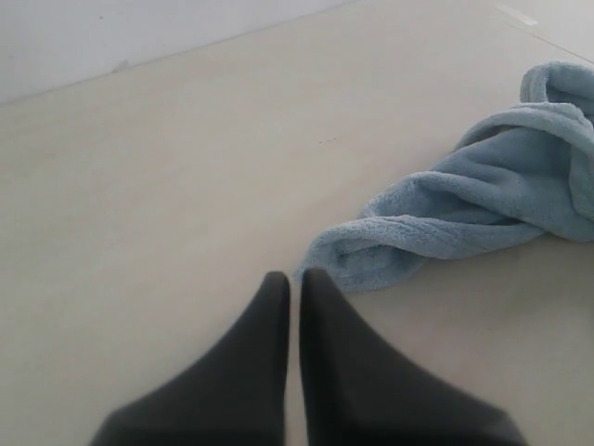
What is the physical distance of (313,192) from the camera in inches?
16.86

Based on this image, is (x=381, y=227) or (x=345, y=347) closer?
(x=345, y=347)

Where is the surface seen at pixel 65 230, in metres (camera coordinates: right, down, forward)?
(-0.186, 0.023, 0.372)

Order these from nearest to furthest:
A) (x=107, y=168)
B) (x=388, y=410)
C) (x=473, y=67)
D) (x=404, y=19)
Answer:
(x=388, y=410) < (x=107, y=168) < (x=473, y=67) < (x=404, y=19)

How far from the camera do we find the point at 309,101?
533mm

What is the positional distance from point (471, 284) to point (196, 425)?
33.6 centimetres

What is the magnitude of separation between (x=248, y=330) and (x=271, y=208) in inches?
12.81

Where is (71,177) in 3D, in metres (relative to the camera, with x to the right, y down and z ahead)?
(-0.201, -0.022, 0.415)

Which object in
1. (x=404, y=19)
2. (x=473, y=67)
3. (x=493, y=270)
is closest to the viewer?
(x=493, y=270)

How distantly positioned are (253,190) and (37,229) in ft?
0.590

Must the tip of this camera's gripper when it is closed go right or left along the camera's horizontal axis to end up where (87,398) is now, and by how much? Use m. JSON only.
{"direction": "left", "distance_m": 0.130}

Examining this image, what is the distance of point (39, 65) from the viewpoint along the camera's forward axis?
1.572 ft

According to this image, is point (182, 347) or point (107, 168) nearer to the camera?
point (182, 347)

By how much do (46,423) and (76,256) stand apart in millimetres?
123

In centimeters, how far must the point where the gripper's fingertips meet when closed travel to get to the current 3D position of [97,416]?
22.2

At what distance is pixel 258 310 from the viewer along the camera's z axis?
0.093 metres

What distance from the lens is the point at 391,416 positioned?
0.055 meters

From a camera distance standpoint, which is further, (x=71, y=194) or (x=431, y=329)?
(x=71, y=194)

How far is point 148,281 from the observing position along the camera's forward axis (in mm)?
346

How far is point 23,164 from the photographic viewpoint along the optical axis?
0.422 meters

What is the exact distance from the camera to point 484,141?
15.32 inches

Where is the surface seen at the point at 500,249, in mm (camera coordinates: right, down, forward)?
(168, 39, 377)

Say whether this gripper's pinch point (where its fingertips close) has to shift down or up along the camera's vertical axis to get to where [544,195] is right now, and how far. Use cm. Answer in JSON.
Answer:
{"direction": "up", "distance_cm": 3.7}

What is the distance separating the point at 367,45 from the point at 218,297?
17.36 inches

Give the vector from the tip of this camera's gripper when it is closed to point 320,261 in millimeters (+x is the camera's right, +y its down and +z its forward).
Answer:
(17, 12, 217)

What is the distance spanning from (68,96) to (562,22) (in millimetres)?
741

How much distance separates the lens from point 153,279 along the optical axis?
348 mm
